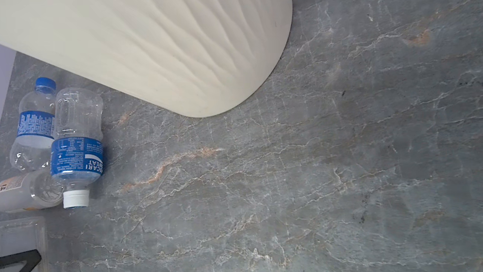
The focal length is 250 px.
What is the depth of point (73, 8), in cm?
13.2
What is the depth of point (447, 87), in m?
0.215
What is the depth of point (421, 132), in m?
0.218
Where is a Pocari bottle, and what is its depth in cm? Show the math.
Position in the image: (77, 149)
Edges: (77, 88), (77, 207)
Apparent size = 207 - 88 = 119 px
True size ≈ 16.0 cm
Depth = focal length × true size / apparent size = 250 × 16.0 / 119 = 33.6 cm
